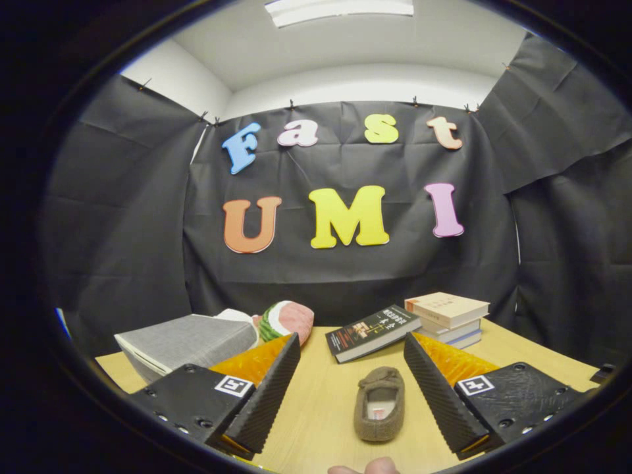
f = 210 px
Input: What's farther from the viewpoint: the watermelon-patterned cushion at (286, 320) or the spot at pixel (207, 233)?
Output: the spot at pixel (207, 233)
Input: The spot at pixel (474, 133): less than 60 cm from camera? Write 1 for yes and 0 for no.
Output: 0
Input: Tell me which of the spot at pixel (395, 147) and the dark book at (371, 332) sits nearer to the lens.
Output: the dark book at (371, 332)
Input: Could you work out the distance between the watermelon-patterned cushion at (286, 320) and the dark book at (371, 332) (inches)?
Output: 10 in
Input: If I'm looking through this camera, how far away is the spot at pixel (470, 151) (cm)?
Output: 86 cm
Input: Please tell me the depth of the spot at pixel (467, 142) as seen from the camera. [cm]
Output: 88 cm
